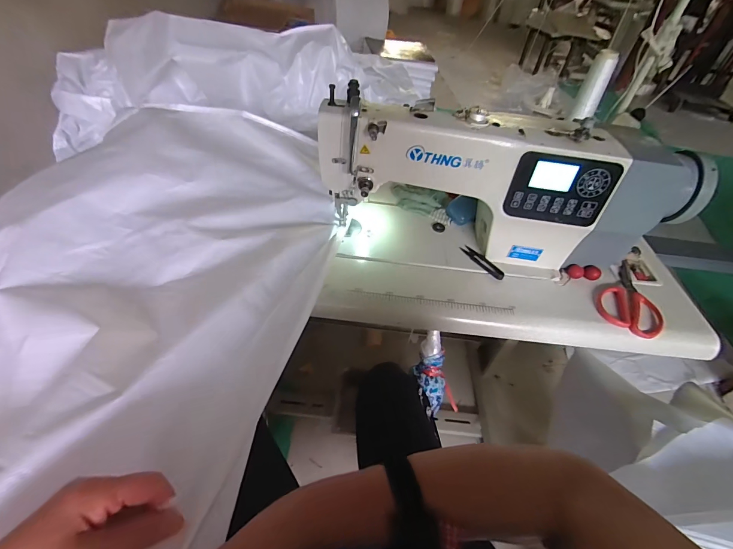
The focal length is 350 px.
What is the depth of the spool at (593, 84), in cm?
83.1
